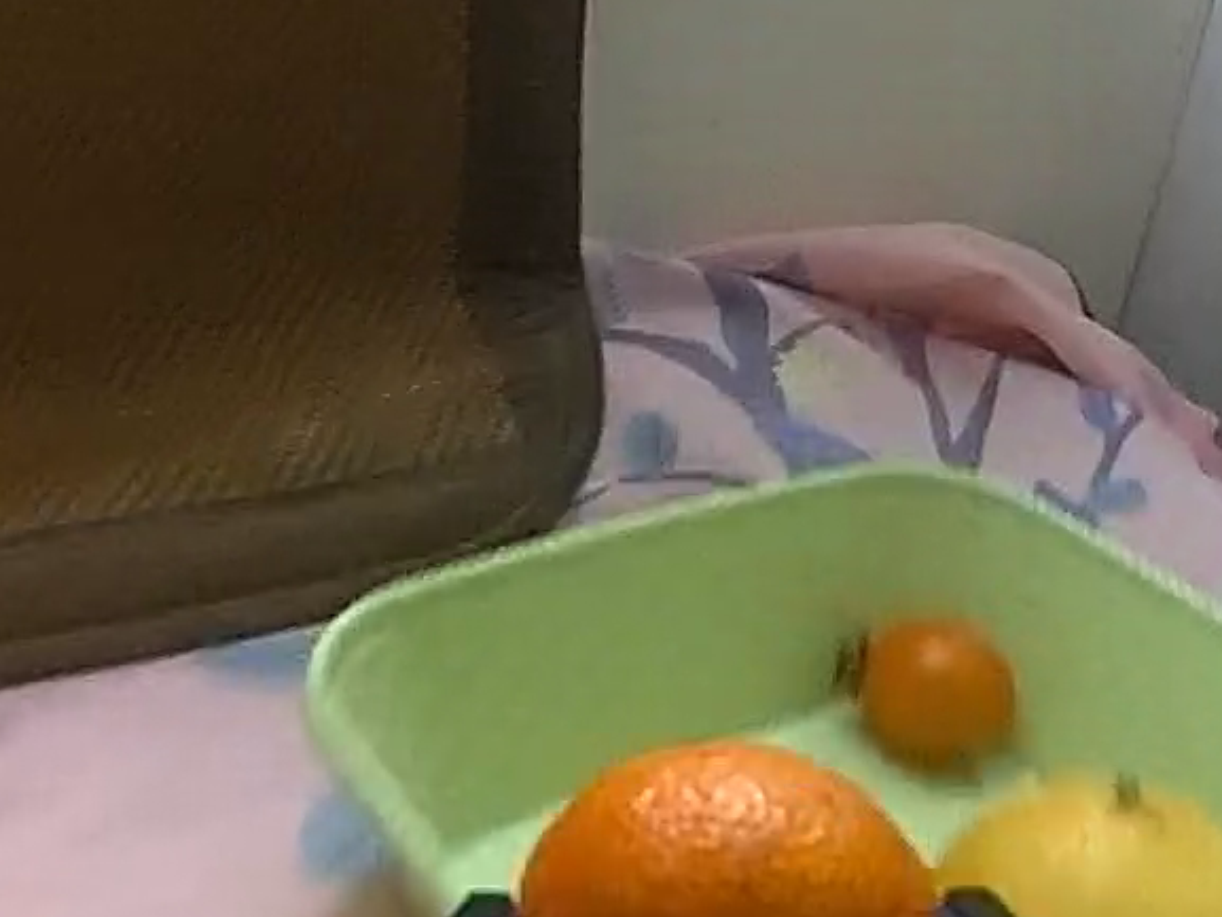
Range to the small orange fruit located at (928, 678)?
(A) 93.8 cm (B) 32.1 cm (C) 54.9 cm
(B)
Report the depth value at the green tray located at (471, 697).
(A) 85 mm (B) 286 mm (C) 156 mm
(B)
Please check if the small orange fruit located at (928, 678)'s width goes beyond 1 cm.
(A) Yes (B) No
(A)
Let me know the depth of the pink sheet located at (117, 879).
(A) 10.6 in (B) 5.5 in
(A)
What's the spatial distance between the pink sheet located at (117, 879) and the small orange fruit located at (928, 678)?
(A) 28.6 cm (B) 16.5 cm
(B)
